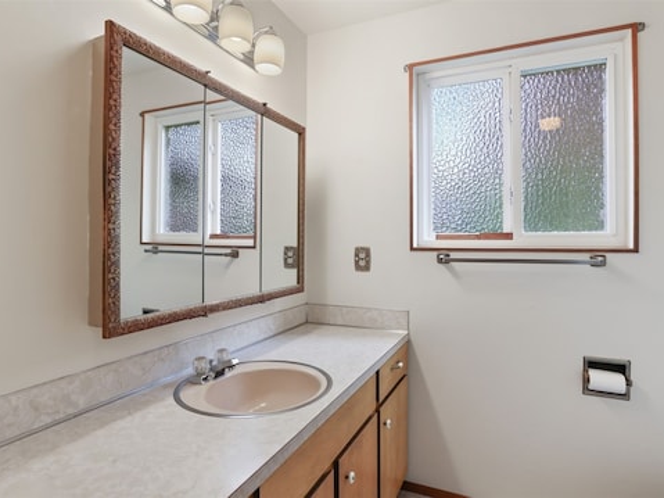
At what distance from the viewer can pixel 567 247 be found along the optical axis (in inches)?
63.1

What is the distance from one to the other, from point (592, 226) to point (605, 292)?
11.2 inches

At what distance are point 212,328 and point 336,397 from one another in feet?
1.96

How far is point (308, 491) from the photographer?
0.97 m

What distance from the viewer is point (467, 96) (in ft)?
6.15

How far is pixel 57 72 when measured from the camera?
95 cm

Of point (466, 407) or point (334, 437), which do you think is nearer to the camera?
point (334, 437)

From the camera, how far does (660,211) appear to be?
1.46 m

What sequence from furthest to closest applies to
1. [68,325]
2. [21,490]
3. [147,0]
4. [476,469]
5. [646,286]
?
[476,469] > [646,286] > [147,0] > [68,325] > [21,490]

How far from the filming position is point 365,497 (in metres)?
1.33

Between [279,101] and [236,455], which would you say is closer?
[236,455]

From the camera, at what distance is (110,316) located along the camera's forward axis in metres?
1.00

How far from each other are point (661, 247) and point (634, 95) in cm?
61

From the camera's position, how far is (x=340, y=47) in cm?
202

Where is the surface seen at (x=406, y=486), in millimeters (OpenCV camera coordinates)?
(374, 1181, 1894)

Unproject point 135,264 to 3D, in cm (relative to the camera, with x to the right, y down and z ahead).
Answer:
(-56, 4, 110)

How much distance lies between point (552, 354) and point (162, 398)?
1.53 m

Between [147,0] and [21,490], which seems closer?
[21,490]

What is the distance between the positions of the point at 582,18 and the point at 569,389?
1561 millimetres

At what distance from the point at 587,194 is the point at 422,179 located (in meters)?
0.72

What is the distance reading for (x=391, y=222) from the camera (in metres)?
1.90

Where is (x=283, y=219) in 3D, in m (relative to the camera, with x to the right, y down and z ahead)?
(-0.23, -0.14, 1.85)

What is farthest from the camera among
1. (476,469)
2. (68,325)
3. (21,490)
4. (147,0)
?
(476,469)
